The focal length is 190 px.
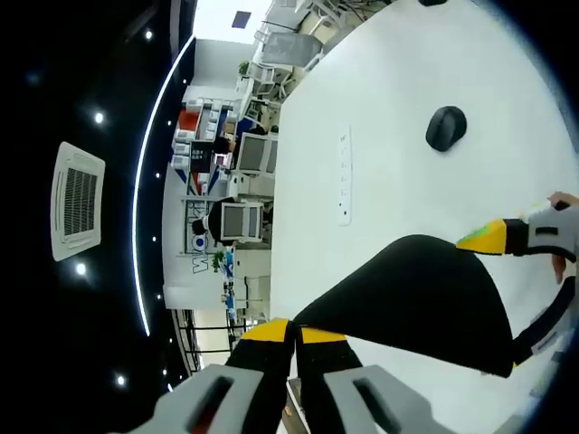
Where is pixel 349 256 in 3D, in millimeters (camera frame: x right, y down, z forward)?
(148, 70, 482)

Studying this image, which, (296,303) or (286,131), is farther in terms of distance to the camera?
(286,131)

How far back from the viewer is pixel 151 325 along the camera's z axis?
10.075ft

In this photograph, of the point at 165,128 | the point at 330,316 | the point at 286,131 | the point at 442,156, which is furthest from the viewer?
the point at 165,128

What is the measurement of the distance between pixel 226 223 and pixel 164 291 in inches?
142.47

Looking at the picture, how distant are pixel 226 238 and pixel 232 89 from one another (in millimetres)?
4732

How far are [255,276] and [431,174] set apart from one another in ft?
8.71

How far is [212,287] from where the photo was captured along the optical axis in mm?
4542

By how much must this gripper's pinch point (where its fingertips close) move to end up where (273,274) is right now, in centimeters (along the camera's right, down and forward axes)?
(-10.2, 19.2, 88.3)

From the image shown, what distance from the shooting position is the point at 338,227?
528 mm

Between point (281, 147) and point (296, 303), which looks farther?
point (281, 147)

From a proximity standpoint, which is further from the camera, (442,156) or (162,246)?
(162,246)

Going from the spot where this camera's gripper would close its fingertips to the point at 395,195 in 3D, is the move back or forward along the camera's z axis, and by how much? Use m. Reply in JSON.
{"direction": "forward", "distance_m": 0.229}

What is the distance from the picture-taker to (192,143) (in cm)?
217.9

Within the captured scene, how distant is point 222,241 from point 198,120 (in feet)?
12.57

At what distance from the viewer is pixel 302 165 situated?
73.5 cm

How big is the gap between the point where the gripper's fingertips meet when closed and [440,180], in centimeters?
32.6

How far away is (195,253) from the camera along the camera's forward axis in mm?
4412

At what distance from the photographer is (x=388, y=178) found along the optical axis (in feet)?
1.21

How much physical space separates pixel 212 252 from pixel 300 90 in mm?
4580

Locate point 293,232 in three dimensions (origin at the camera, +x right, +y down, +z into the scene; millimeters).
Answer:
(2, 14, 796)

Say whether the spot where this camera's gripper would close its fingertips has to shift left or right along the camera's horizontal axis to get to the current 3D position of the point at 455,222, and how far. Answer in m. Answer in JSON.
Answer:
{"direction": "right", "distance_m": 0.273}

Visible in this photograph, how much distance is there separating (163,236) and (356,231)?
4985 mm

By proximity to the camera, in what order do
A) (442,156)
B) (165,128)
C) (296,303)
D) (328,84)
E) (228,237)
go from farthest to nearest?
(165,128)
(228,237)
(296,303)
(328,84)
(442,156)

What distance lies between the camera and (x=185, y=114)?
12.648ft

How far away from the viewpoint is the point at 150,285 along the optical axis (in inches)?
133.38

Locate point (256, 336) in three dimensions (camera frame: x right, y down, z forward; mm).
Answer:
(-18, 53, 82)
